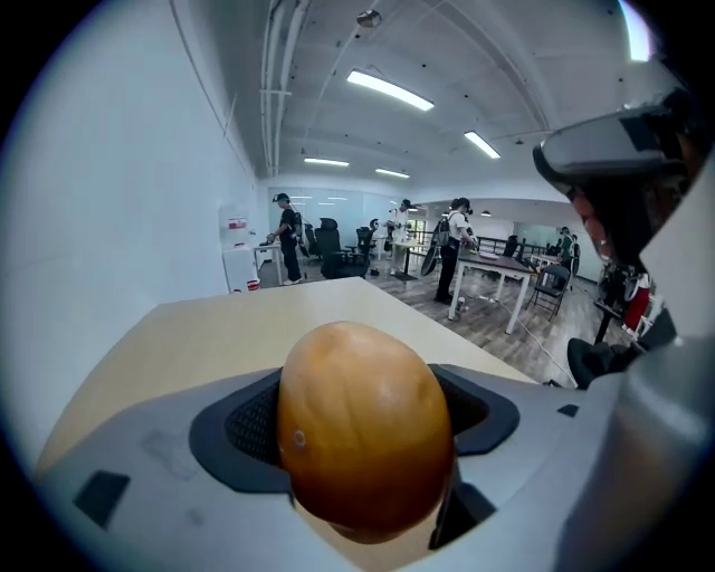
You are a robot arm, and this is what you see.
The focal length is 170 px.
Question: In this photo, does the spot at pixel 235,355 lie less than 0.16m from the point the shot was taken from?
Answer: no

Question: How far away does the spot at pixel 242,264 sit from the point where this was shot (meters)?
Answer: 1.50

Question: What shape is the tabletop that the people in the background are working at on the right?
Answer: It is a flat rectangle.

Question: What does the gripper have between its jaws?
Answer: A smooth, orange-brown, bun-like object

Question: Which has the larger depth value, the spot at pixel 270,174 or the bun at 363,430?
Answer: spot at pixel 270,174

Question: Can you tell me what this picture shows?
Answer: A gripper holds a rounded, orange-brown, bread-like object over a pale wooden table, while several people stand at tables in a large white room behind it.

